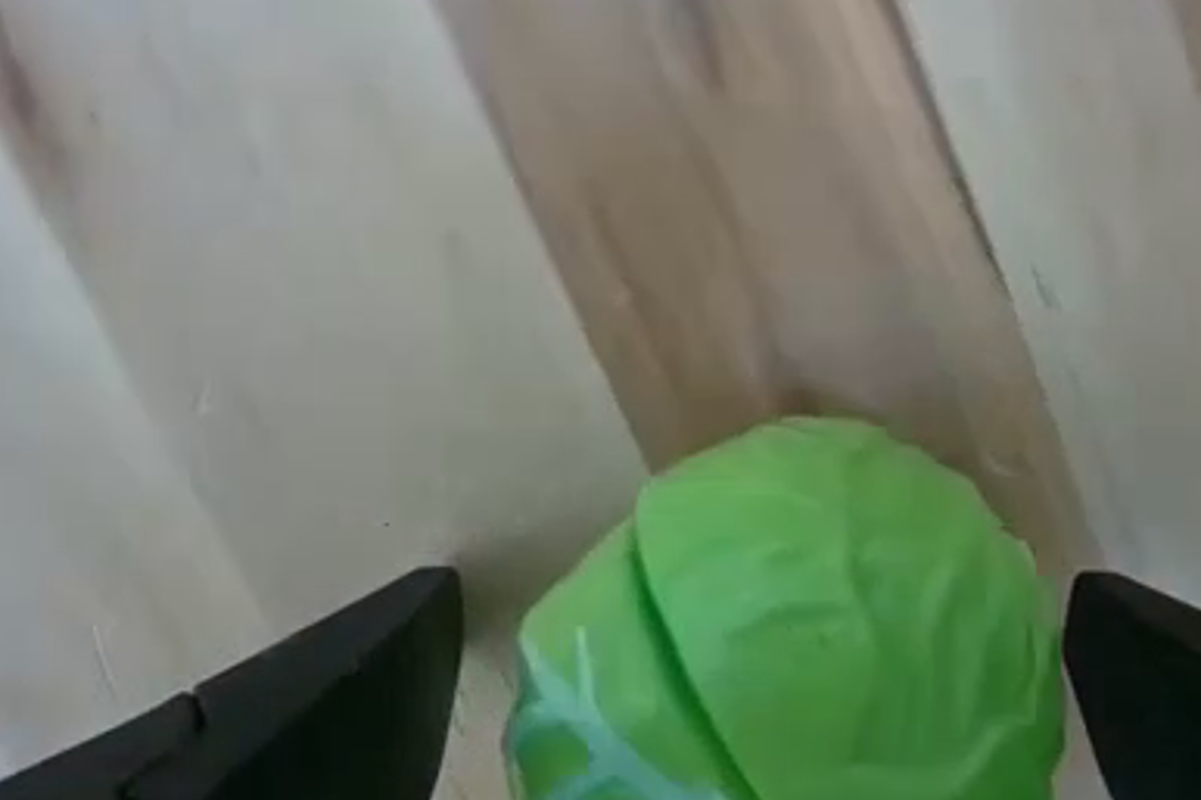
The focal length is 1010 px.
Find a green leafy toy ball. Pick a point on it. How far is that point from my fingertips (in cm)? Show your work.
Where the fingertips would meet: pixel (788, 624), depth ≈ 11.0 cm
Green leafy toy ball: pixel (788, 720), depth ≈ 8.3 cm
Forward = object depth - fingertip depth = 8.3 - 11.0 = -2.7 cm
Right of the fingertips ≈ -0.2 cm
Down from the fingertips ≈ 0.3 cm
Straight-line distance = √(forward² + right² + down²) = √((-2.7)² + (-0.2)² + 0.3²) = 2.7 cm
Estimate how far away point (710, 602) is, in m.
0.09
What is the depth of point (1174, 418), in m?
0.11
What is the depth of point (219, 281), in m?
0.10
